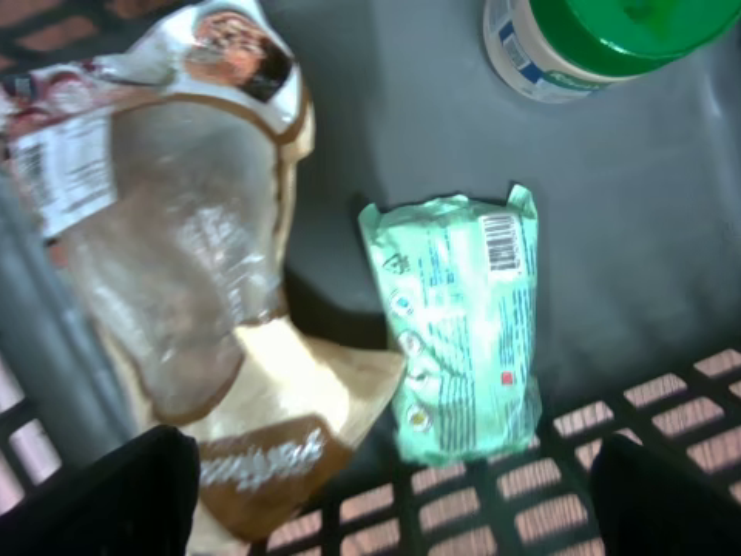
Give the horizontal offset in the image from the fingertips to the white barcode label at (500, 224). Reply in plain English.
Lining my fingers up with the white barcode label at (500, 224) takes a sideways move of 4.8 cm to the right.

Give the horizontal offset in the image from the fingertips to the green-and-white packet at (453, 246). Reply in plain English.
Lining my fingers up with the green-and-white packet at (453, 246) takes a sideways move of 2.7 cm to the right.

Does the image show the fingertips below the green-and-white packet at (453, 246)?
Yes.

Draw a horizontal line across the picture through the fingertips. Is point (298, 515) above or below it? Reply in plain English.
Point (298, 515) appears below the fingertips in the picture.

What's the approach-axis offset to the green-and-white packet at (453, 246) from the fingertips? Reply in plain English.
The approach-axis offset between the TCP and the green-and-white packet at (453, 246) is 12.8 cm.

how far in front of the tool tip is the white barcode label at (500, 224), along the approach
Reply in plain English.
Along where the gripper points, the separation between its tips and the white barcode label at (500, 224) is 13.4 cm.

